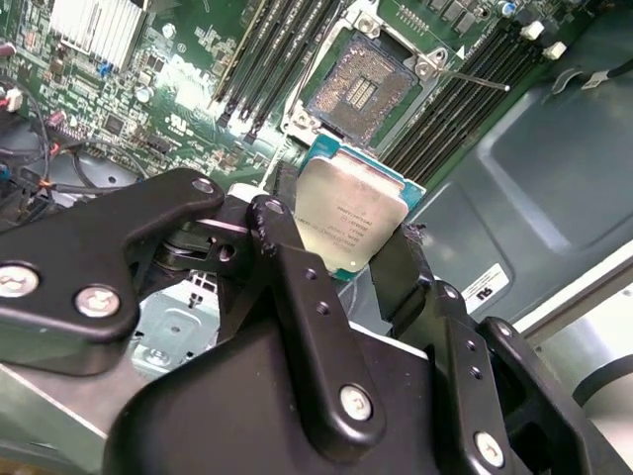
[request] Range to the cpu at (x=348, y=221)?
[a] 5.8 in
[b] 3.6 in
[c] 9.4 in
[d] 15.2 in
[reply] a
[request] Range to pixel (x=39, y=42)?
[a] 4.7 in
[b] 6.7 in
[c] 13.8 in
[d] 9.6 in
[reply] d
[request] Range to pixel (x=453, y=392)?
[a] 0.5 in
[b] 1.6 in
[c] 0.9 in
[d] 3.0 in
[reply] d
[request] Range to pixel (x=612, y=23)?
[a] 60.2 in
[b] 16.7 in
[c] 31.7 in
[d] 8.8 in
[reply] d
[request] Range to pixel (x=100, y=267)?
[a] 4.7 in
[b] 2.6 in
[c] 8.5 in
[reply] b
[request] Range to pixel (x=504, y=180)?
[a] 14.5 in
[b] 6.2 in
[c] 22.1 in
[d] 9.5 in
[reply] d
